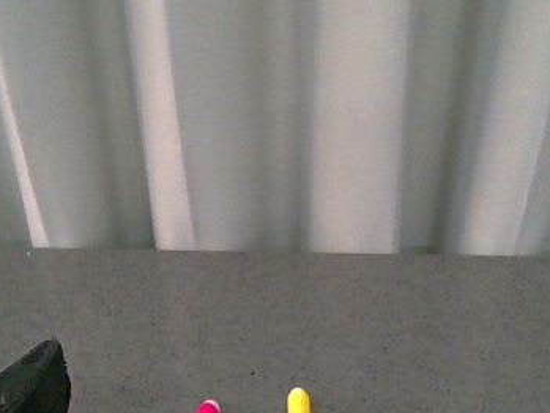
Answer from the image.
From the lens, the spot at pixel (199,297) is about 58.0 centimeters away.
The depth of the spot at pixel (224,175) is 61.0 centimeters.
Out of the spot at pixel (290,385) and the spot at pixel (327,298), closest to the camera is the spot at pixel (290,385).
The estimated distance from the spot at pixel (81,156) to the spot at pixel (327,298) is 27.7 centimeters.
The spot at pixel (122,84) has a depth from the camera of 59.3 centimeters.
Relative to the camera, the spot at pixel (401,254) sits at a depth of 65.4 centimeters.
